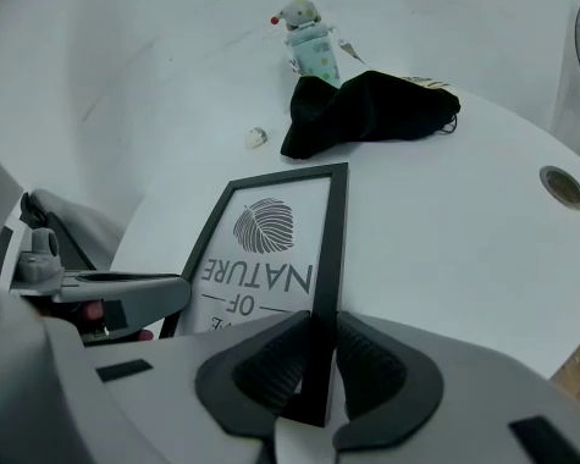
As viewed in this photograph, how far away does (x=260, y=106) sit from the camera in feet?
1.406

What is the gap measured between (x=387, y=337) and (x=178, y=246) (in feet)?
0.980

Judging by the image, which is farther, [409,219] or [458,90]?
[458,90]

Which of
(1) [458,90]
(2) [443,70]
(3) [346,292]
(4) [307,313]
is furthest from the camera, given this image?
(2) [443,70]

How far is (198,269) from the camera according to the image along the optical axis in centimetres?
17.0

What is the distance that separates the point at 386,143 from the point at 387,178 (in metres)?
0.075

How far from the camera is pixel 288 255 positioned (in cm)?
14.4

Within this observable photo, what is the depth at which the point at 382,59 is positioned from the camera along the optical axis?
32.7 cm

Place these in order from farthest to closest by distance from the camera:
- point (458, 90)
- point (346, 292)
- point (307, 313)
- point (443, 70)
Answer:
1. point (443, 70)
2. point (458, 90)
3. point (346, 292)
4. point (307, 313)

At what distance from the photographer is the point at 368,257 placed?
142 millimetres

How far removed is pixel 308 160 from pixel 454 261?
22.4cm

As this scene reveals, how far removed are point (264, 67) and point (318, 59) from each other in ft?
0.532

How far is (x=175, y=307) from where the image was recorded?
0.146 metres

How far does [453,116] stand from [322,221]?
0.243 m

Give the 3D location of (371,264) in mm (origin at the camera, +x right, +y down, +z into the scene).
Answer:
(65, 27, 138)

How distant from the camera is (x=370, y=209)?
0.167 m

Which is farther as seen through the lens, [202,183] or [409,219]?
[202,183]

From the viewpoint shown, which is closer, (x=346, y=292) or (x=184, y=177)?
(x=346, y=292)

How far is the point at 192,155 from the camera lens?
50.1 cm

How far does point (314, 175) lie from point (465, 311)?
0.169 meters

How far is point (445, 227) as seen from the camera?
123mm

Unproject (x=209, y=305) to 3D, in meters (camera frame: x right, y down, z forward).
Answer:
(-0.070, 0.063, 0.151)

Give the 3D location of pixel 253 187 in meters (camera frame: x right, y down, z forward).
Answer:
(-0.041, -0.048, 0.200)
